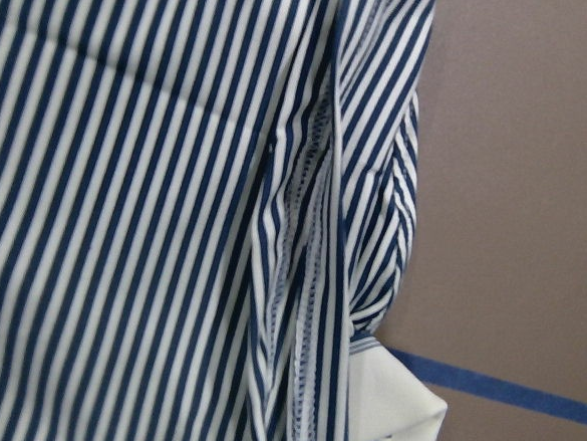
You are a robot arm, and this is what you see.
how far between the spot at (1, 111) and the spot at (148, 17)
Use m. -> Looks like 0.055m.
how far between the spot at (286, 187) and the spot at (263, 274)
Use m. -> Looks like 0.033m.
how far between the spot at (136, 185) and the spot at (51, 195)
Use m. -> Looks like 0.026m.
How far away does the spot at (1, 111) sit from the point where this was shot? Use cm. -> Roughly 14.4cm.
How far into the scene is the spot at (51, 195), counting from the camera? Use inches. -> About 5.8in from the camera.
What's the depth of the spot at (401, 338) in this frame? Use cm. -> Somewhere near 19.0cm.
